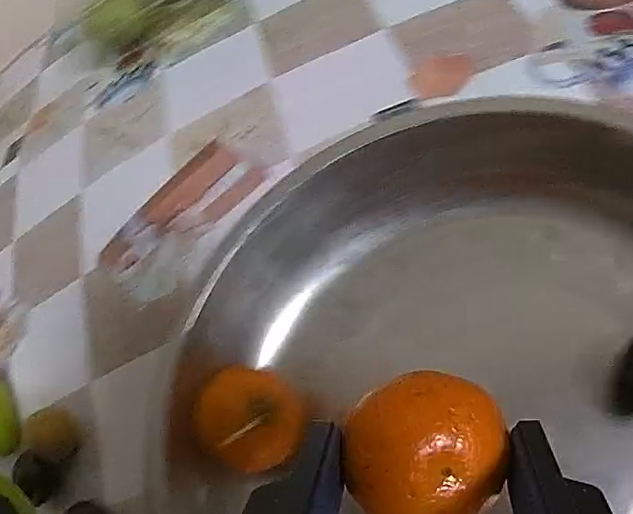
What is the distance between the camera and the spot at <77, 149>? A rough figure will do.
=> 34cm
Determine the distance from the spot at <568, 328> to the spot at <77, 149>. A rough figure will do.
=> 31cm
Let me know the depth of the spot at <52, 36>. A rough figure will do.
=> 46cm
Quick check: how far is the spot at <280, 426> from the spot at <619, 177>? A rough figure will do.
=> 14cm
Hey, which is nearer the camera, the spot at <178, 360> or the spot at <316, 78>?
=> The spot at <178, 360>
